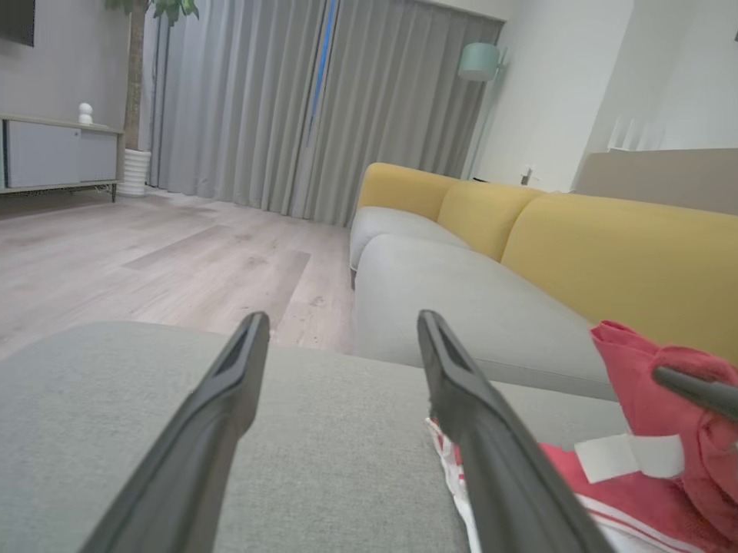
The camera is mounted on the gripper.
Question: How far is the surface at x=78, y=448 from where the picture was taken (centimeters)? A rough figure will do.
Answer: ~23 cm

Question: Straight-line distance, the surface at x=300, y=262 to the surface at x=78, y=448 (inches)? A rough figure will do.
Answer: ~78 in

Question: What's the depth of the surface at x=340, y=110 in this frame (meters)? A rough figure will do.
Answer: ~3.47 m

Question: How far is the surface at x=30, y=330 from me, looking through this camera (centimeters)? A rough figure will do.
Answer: ~92 cm

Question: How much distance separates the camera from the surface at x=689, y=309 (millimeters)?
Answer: ~789 mm

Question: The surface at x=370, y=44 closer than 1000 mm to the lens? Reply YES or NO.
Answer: NO

